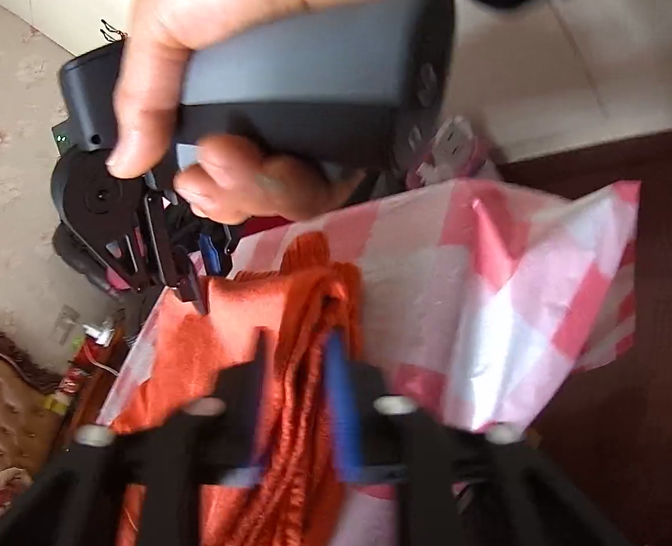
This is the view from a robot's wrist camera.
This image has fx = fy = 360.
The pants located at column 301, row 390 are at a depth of eleven centimetres.
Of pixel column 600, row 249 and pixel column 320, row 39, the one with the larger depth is pixel column 600, row 249.
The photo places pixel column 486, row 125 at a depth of eighty-eight centimetres.
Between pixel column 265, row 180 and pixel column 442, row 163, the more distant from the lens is pixel column 442, row 163.
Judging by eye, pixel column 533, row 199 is seventeen centimetres from the camera.
